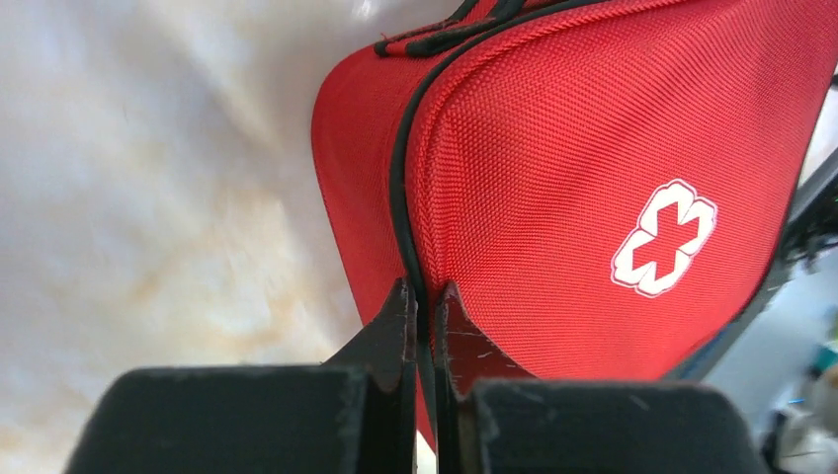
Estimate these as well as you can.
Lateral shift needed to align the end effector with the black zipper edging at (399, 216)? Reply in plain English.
Estimate: 8 millimeters to the left.
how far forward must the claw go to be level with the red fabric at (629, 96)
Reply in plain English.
The red fabric at (629, 96) is 53 millimeters ahead.
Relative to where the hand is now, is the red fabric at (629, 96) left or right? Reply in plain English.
Right, as far as I can tell.
